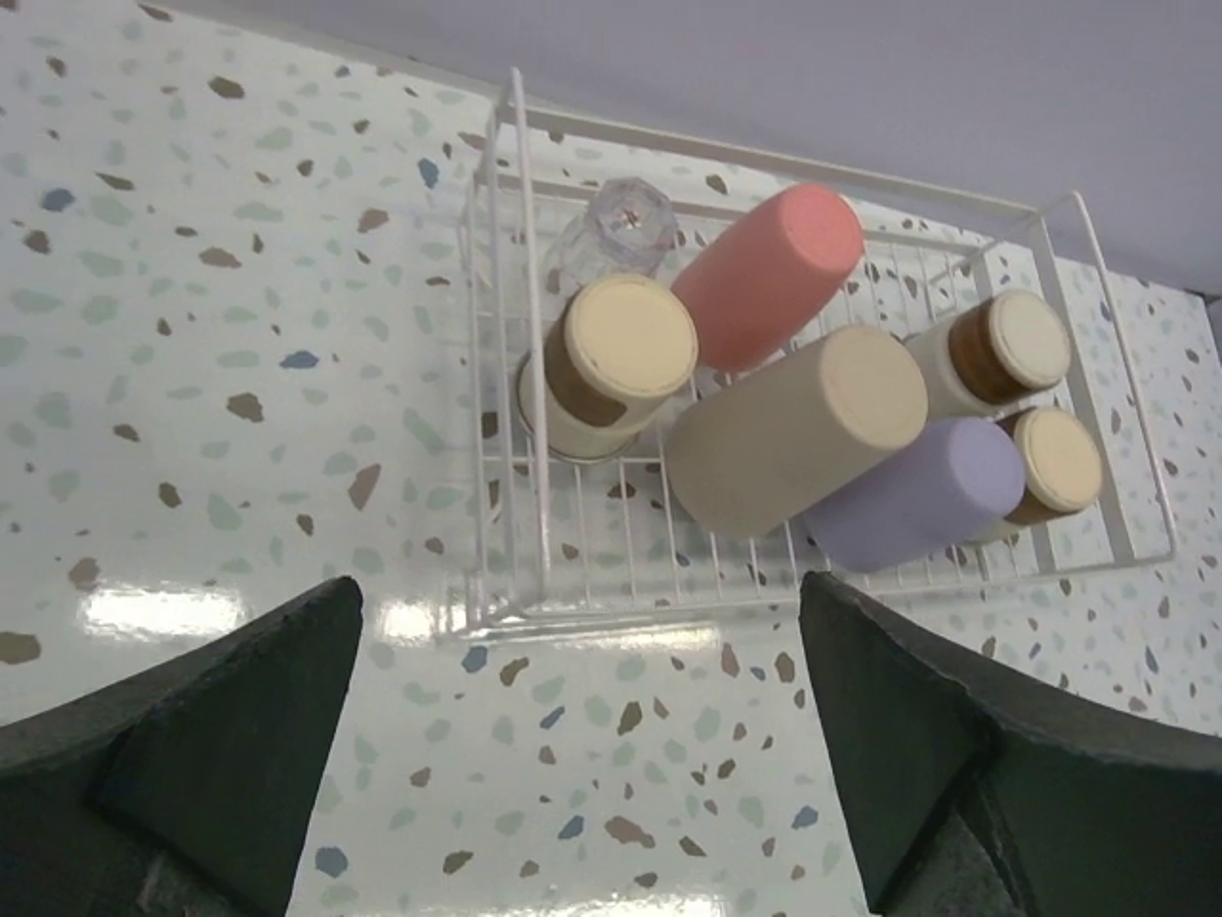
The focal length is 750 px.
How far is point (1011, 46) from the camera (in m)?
0.500
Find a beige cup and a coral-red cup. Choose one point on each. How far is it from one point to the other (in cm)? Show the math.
Beige cup: at (783, 438), depth ≈ 34.5 cm
Coral-red cup: at (778, 266), depth ≈ 37.8 cm
Offset in the image plane ≈ 8.9 cm
Depth offset = 37.8 - 34.5 = 3.3 cm
Total distance = sqrt(offset in the image plane^2 + depth offset^2) = sqrt(8.9^2 + 3.3^2) = 9.5 cm
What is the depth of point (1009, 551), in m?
0.573
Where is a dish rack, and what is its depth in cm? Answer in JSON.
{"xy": [587, 549], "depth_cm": 44.4}
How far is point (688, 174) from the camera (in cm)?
55.9
